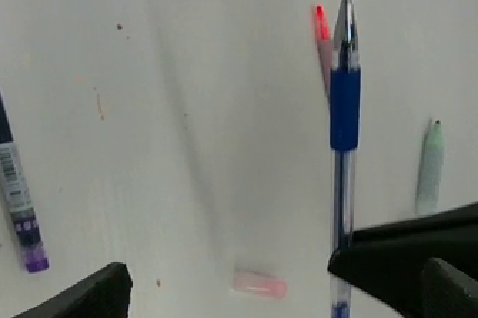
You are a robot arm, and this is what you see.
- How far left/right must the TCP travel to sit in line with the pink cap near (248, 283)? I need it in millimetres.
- left by 17mm
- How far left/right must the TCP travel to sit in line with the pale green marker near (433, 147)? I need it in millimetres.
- right by 154mm
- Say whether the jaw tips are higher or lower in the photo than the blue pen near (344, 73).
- lower
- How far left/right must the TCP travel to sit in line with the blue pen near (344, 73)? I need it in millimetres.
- right by 24mm
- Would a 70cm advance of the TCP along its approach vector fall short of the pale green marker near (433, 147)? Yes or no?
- no
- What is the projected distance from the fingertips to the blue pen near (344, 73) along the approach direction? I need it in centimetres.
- around 6.9cm
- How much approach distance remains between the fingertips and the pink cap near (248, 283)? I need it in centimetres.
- around 10.7cm
